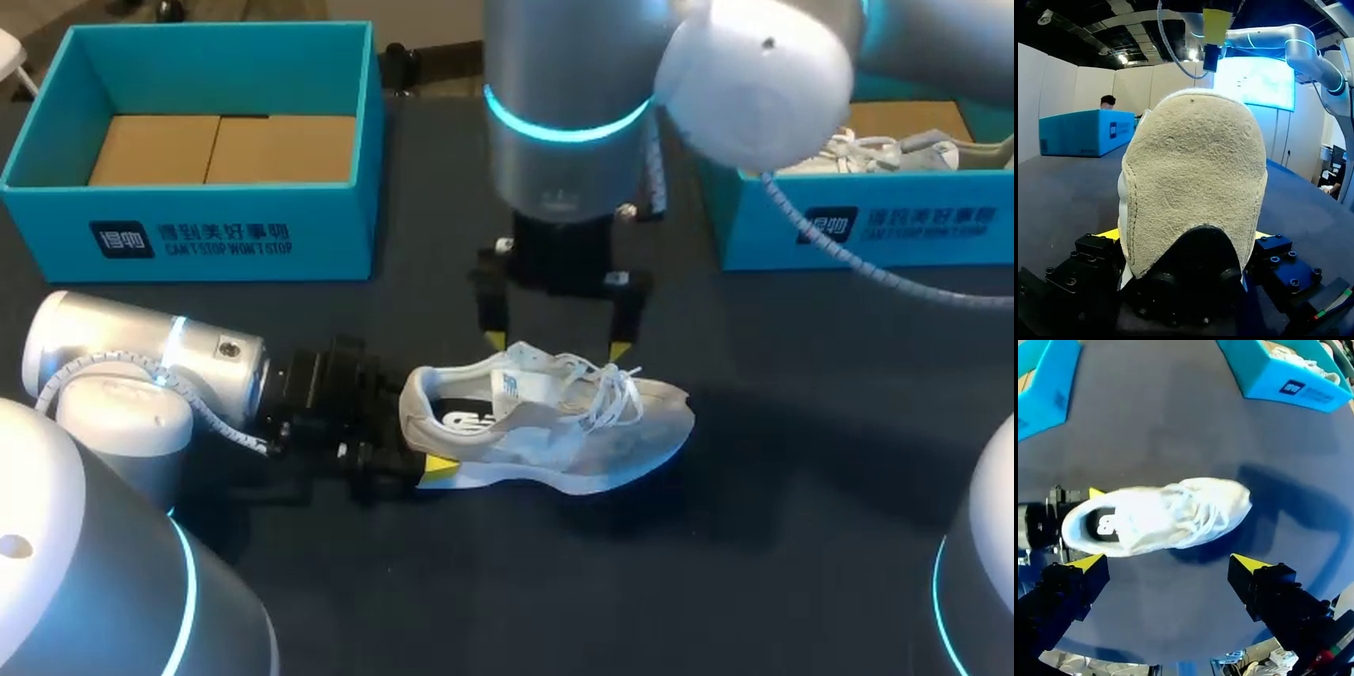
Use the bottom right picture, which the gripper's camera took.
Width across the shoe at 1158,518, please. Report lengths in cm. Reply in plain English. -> That'd be about 8.0 cm.
